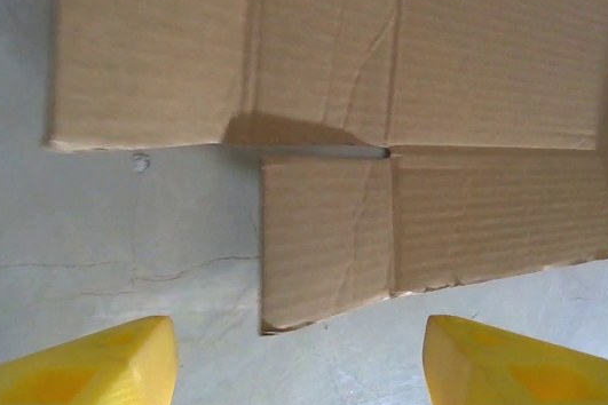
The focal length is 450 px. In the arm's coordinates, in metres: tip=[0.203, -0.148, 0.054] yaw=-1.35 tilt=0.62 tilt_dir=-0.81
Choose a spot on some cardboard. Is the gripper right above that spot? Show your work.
Cardboard: at (481, 37)
Going straight down, the gripper lands at: (230, 283)
Error right in the image ≈ 0.094 m
Error up in the image ≈ 0.071 m
Image right, in the arm's axes = (cos(yaw), sin(yaw)) = (cos(-1.35), sin(-1.35)) = (0.219, -0.976)
Image up, in the arm's axes = (-sin(yaw), cos(yaw)) = (0.976, 0.219)
Move = error right × image right + error up × image up = 0.094 × (0.219, -0.976) + 0.071 × (0.976, 0.219) = (0.090, -0.076) m
Target = tip + move = (0.203, -0.148) + (0.090, -0.076) = (0.293, -0.224) m
Length of the move = √(0.090² + (-0.076)²) = 0.118 m
Lined up (within 0.02 m)? 0.118 ≥ 0.02, so no
